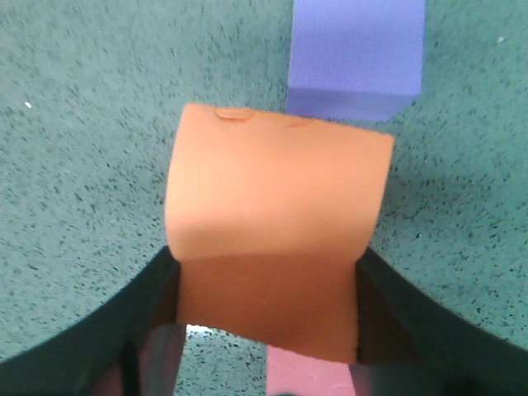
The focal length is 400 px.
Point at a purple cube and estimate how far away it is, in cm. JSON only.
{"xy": [358, 49], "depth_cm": 18.7}
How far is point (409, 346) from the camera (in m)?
0.074
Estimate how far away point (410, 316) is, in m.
0.079
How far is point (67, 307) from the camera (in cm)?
24.5
